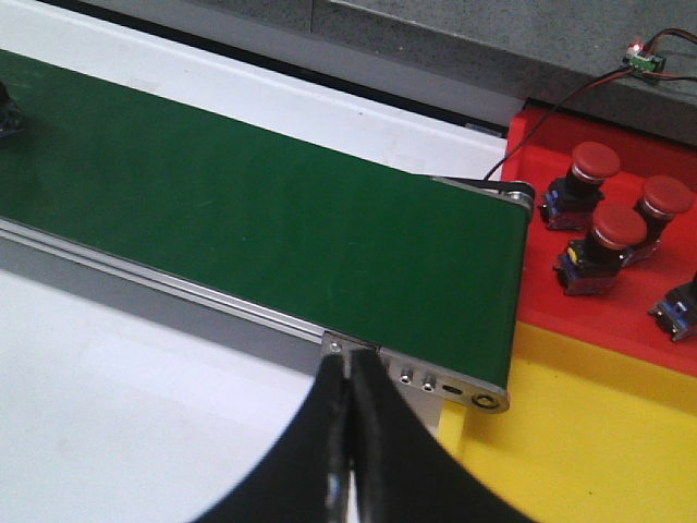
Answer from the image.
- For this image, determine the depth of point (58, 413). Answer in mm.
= 338
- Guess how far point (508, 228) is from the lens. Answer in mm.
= 382
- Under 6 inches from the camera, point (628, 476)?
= no
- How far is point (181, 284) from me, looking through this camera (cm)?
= 32.9
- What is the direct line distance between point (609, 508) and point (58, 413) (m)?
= 0.351
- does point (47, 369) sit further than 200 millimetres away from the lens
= yes
